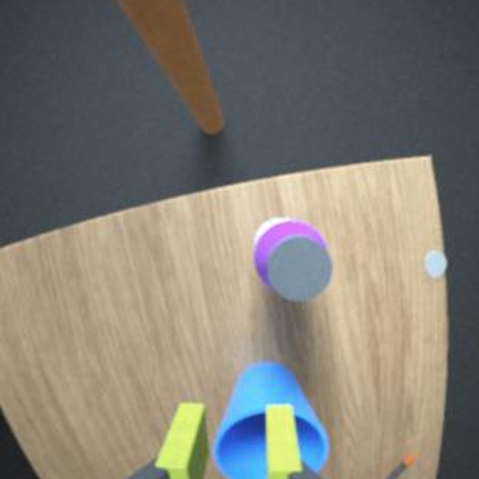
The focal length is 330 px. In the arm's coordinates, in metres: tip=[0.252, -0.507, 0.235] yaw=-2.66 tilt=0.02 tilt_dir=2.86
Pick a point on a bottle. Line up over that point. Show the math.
Bottle: pixel (291, 259)
Where the gripper would land: (246, 306)
Gap right in the picture ≈ 0.025 m
Gap up in the picture ≈ 0.058 m
Picture right, in the arm's axes = (cos(yaw), sin(yaw)) = (cos(-2.66), sin(-2.66)) = (-0.886, -0.463)
Picture up, in the arm's axes = (-sin(yaw), cos(yaw)) = (0.463, -0.886)
Move = gap right × picture right + gap up × picture up = 0.025 × (-0.886, -0.463) + 0.058 × (0.463, -0.886) = (0.005, -0.063) m
Target = tip + move = (0.252, -0.507) + (0.005, -0.063) = (0.257, -0.570) m
Length of the move = √(0.005² + (-0.063)²) = 0.063 m
Lined up already (within 0.02 m)? 0.063 ≥ 0.02, so no
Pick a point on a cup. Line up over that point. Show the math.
Cup: pixel (250, 432)
Where the gripper would land: (246, 306)
Gap right in the picture ≈ 0.001 m
Gap up in the picture ≈ -0.106 m
Picture right, in the arm's axes = (cos(yaw), sin(yaw)) = (cos(-2.66), sin(-2.66)) = (-0.886, -0.463)
Picture up, in the arm's axes = (-sin(yaw), cos(yaw)) = (0.463, -0.886)
Move = gap right × picture right + gap up × picture up = 0.001 × (-0.886, -0.463) + (-0.106) × (0.463, -0.886) = (-0.050, 0.093) m
Target = tip + move = (0.252, -0.507) + (-0.050, 0.093) = (0.202, -0.414) m
Length of the move = √((-0.050)² + 0.093²) = 0.106 m
Lined up already (within 0.02 m)? 0.106 ≥ 0.02, so no
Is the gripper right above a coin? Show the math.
Coin: pixel (435, 264)
Where the gripper would land: (246, 306)
Gap right in the picture ≈ 0.174 m
Gap up in the picture ≈ 0.035 m
Picture right, in the arm's axes = (cos(yaw), sin(yaw)) = (cos(-2.66), sin(-2.66)) = (-0.886, -0.463)
Picture up, in the arm's axes = (-sin(yaw), cos(yaw)) = (0.463, -0.886)
Move = gap right × picture right + gap up × picture up = 0.174 × (-0.886, -0.463) + 0.035 × (0.463, -0.886) = (-0.138, -0.112) m
Target = tip + move = (0.252, -0.507) + (-0.138, -0.112) = (0.114, -0.619) m
Length of the move = √((-0.138)² + (-0.112)²) = 0.178 m
Lined up (within 0.02 m)? 0.178 ≥ 0.02, so no
